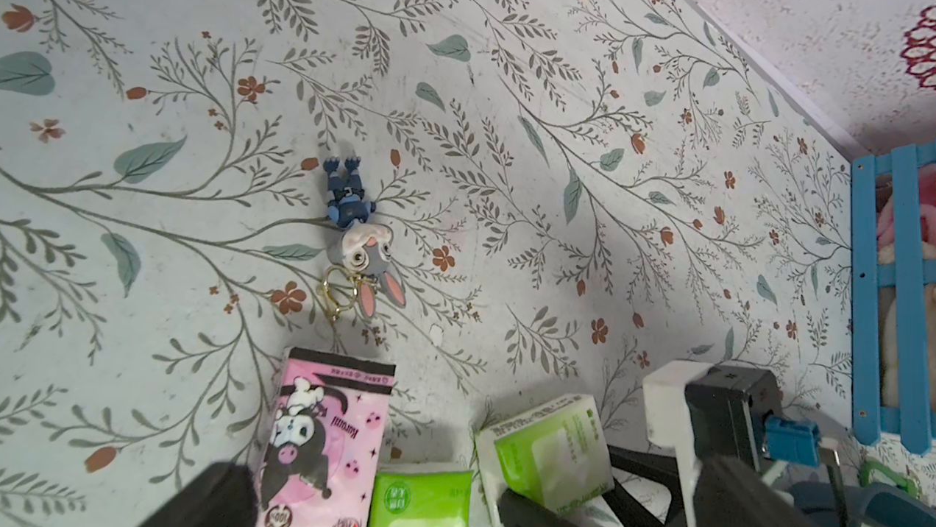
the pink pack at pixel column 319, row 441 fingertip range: 0.158 m
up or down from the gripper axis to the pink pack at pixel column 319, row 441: down
